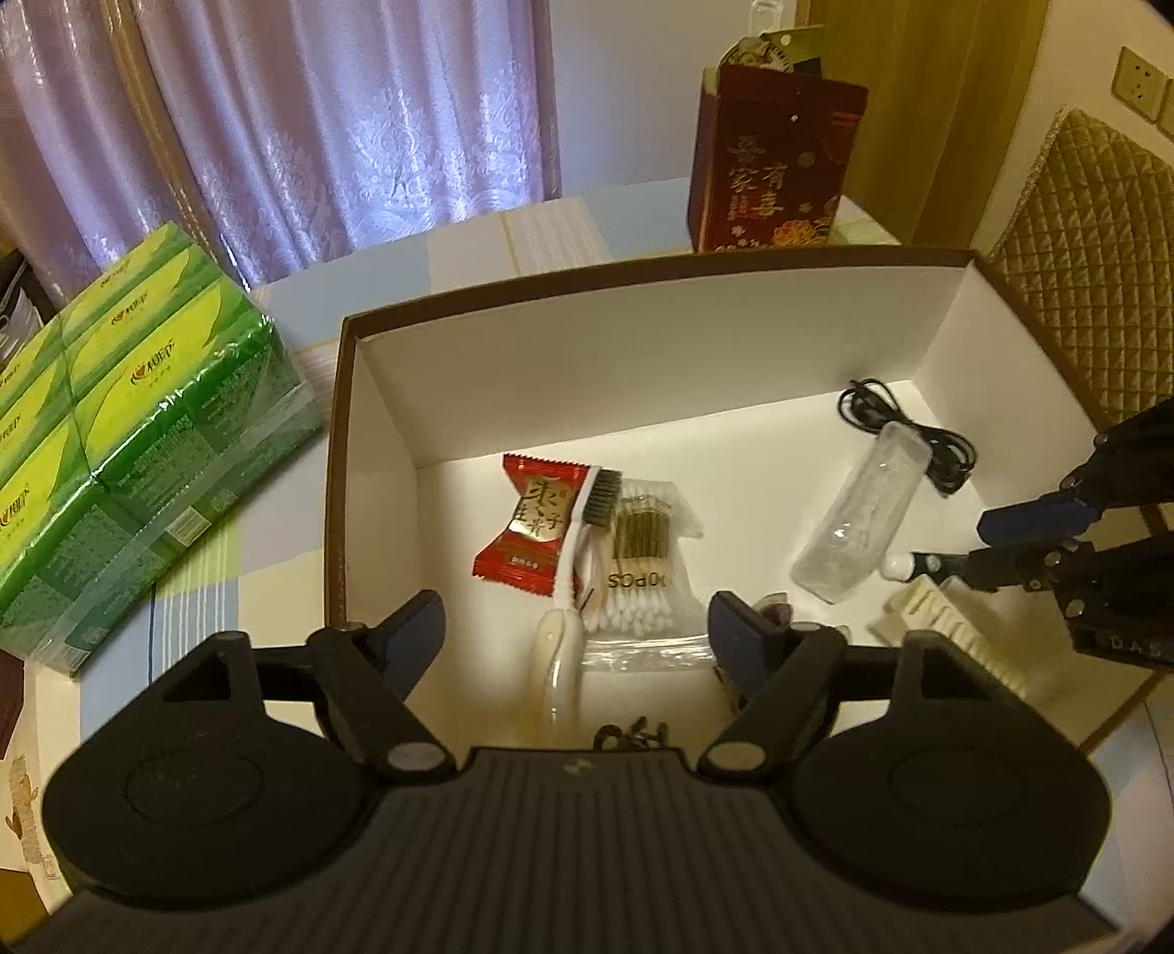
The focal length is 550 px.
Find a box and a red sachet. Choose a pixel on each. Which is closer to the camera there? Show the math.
Box: pixel (719, 402), depth ≈ 30.9 cm
Red sachet: pixel (523, 555), depth ≈ 25.3 cm
Compare the depths: 25.3 < 30.9
Closer: red sachet
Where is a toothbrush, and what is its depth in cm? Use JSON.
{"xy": [552, 697], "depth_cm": 22.8}
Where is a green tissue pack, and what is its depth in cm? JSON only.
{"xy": [169, 409], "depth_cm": 22.2}
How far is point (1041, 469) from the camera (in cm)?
22.0
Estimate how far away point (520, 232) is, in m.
0.431
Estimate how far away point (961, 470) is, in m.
0.267
